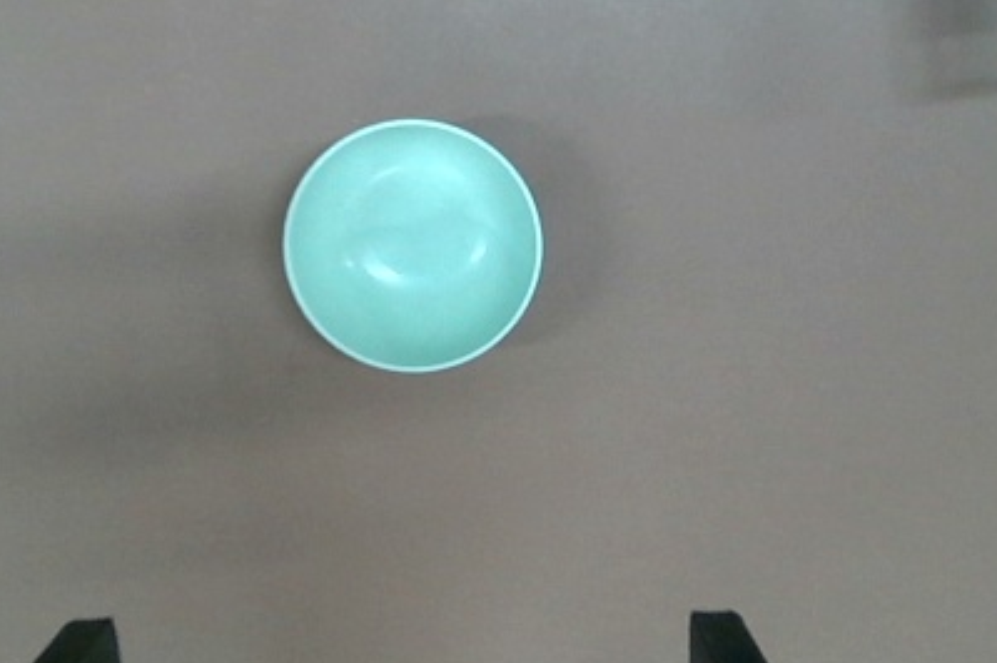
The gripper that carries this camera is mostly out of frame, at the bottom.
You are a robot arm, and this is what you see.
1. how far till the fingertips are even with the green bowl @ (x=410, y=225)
39.0 cm
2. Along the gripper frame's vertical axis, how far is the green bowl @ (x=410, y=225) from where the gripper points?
Up 4.6 cm
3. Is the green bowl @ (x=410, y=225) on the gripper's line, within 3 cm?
No
